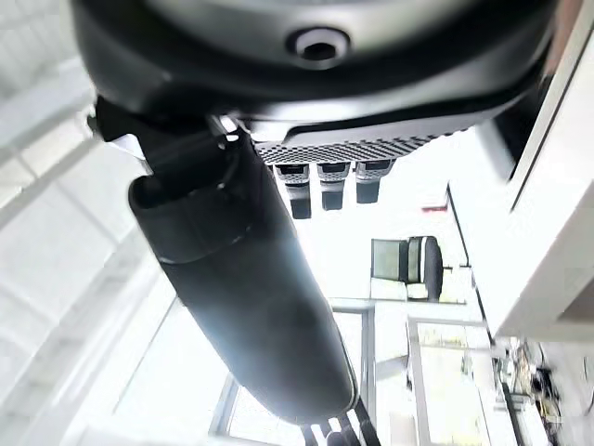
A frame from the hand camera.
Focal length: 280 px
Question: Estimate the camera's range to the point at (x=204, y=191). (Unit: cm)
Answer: 6.1 cm

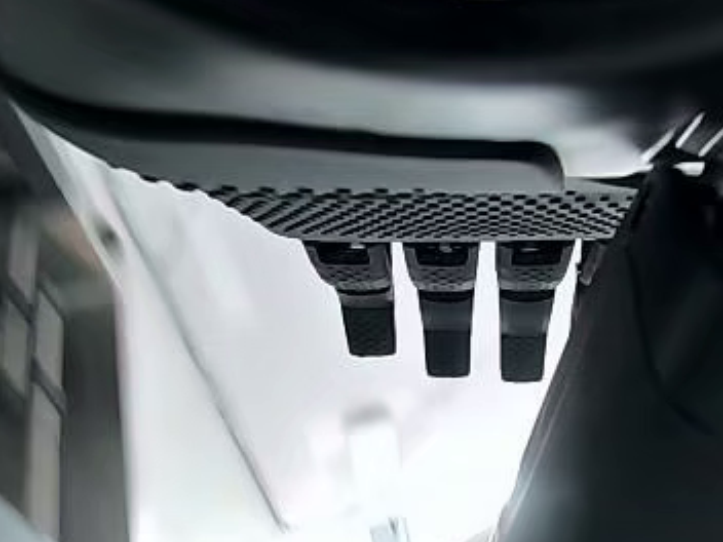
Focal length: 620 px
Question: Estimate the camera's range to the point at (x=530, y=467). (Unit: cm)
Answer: 7.7 cm

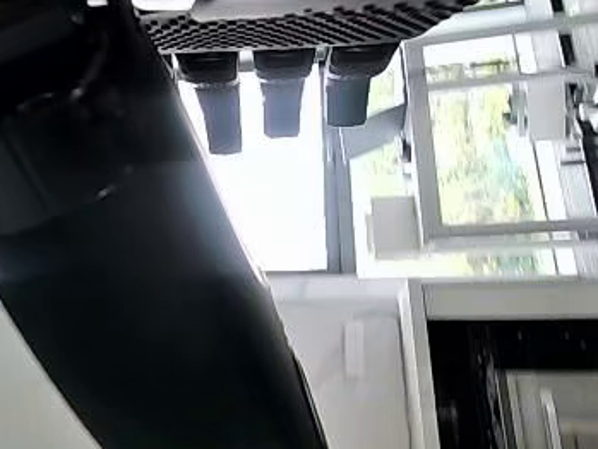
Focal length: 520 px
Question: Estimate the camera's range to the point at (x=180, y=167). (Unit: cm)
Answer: 6.8 cm

